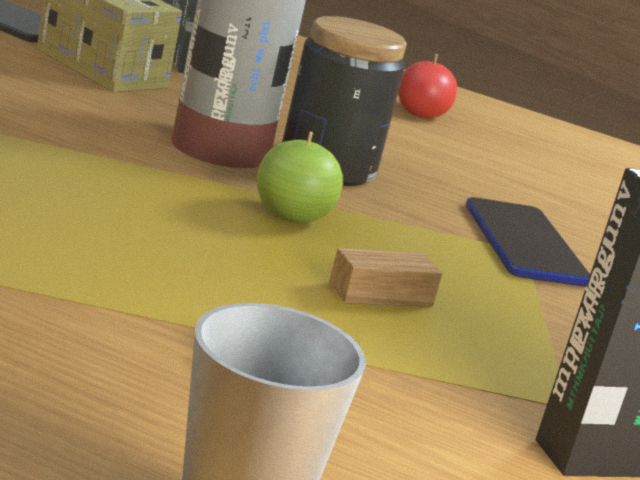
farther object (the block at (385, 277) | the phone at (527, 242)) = the phone
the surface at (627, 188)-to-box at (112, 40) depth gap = 49.3 centimetres
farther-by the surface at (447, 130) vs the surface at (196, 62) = 26.3 centimetres
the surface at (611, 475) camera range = 80.3 centimetres
